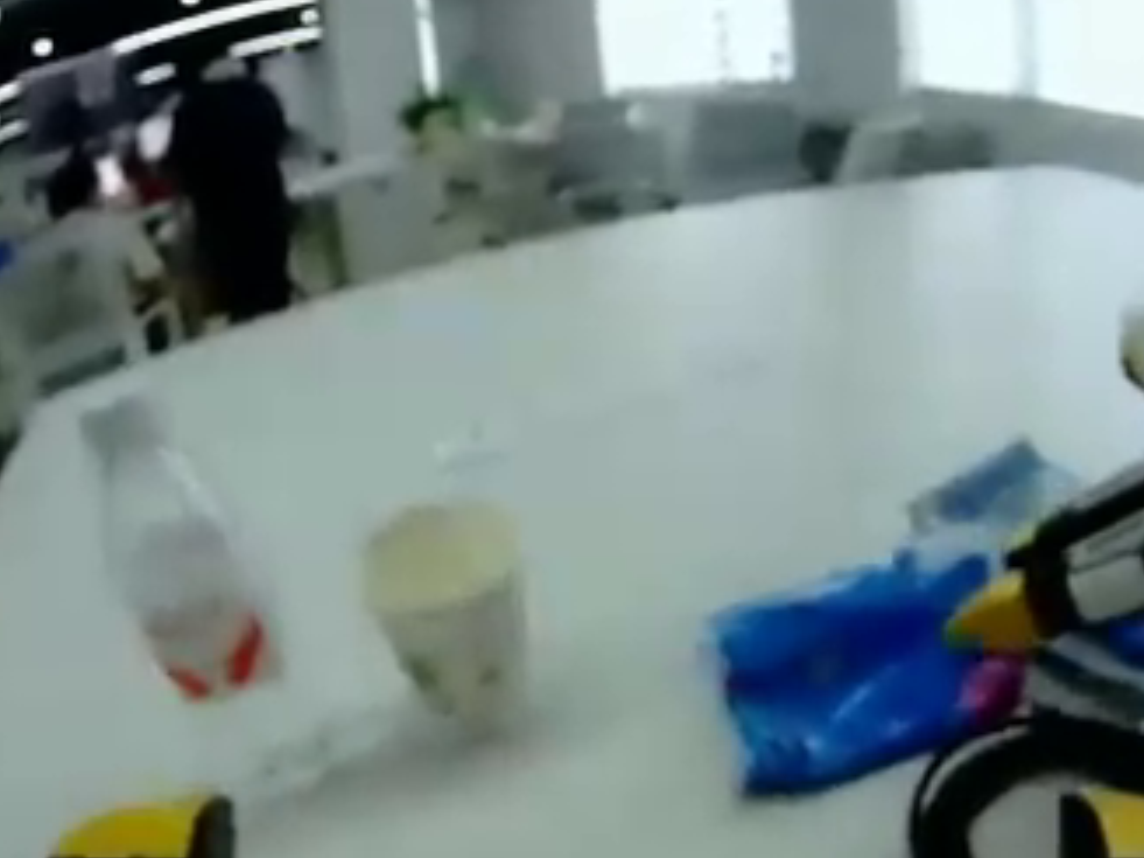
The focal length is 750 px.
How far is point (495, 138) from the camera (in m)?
3.05
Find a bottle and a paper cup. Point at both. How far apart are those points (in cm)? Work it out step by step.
Bottle: at (166, 527), depth ≈ 20.6 cm
Paper cup: at (446, 558), depth ≈ 28.9 cm
Gap across the image ≈ 7.8 cm
Depth gap = 28.9 - 20.6 = 8.3 cm
Straight-line distance = √(gap across the image² + depth gap²) = √(7.8² + 8.3²) = 11.4 cm
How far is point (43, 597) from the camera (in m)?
0.39
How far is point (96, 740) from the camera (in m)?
0.28
